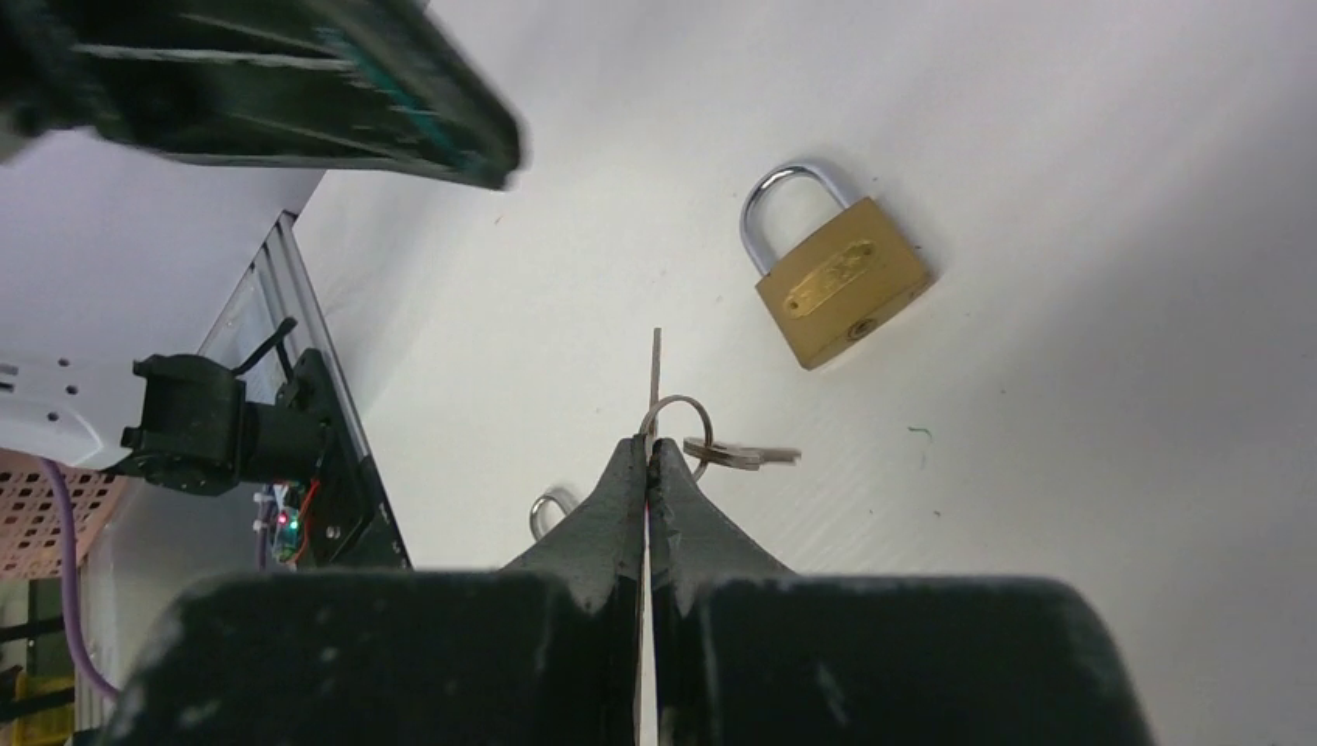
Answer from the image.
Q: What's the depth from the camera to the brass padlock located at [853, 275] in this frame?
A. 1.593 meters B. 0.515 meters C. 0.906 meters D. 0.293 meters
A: D. 0.293 meters
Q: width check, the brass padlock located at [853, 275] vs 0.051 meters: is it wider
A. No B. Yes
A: B. Yes
